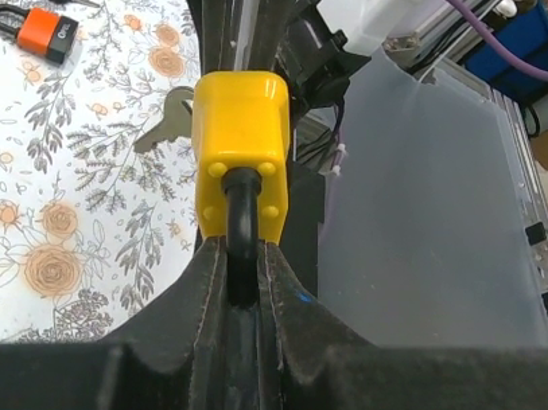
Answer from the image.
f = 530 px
Depth estimate for the surface at (358, 82), please.
Answer:
0.734 m
Can you tell me which is farther away, the surface at (12, 53) or the surface at (523, 398)?
Answer:
the surface at (12, 53)
whats closer to the camera the surface at (198, 363) or the surface at (41, 194)
Answer:
the surface at (198, 363)
Nearer to camera: the surface at (404, 188), or the surface at (190, 312)?
Answer:
the surface at (190, 312)
Give me the direct distance from the surface at (358, 82) to the surface at (190, 312).
Answer:
0.683 m
